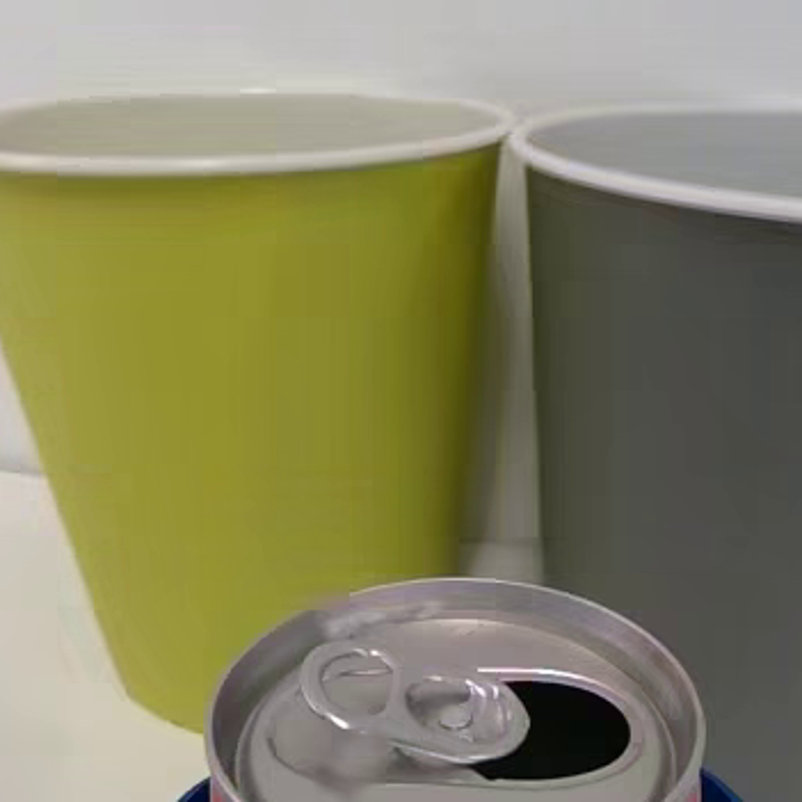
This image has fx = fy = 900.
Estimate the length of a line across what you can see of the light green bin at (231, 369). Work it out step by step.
Real span ≈ 16.9 cm
Edge pixels: (35, 437), (484, 274)
Span in pixels = √((484 − 35)² + (437 − 274)²) = 478 px
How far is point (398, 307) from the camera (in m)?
0.28
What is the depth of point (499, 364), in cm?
44.6
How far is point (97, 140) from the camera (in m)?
0.38
